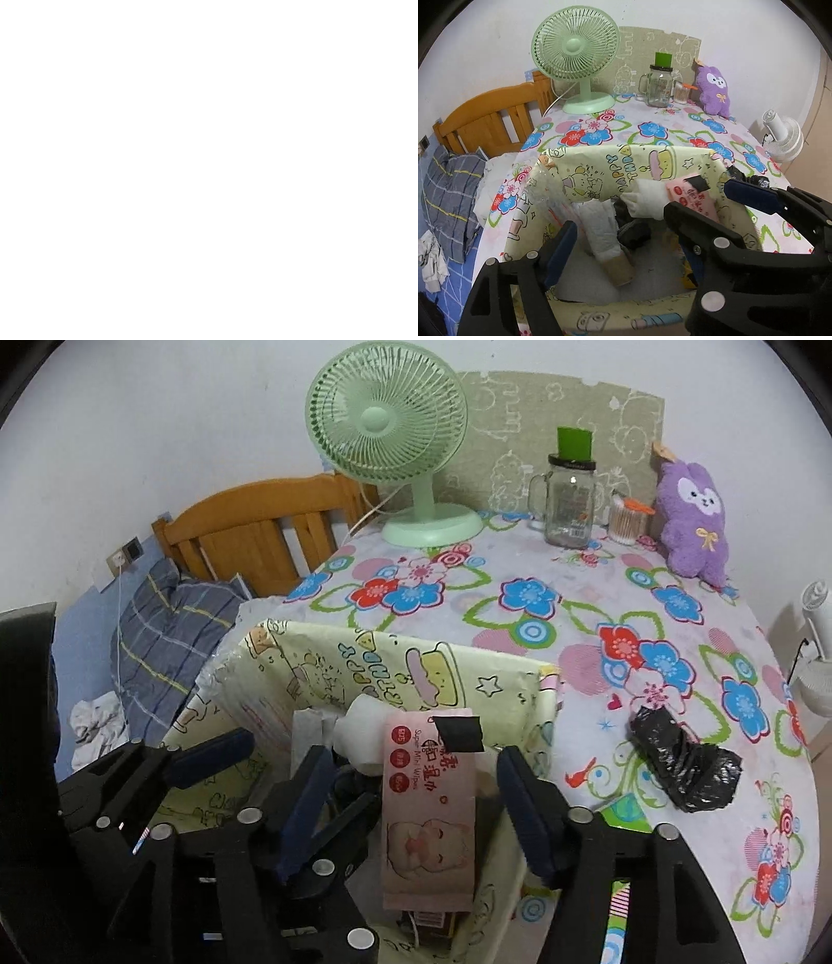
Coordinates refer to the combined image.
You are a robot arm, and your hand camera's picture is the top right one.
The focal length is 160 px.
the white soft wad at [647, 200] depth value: 5.1 in.
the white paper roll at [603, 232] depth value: 6.0 in.
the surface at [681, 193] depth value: 5.1 in.
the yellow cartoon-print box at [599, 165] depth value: 6.4 in.
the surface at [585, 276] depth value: 6.0 in.
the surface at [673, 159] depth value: 6.4 in.
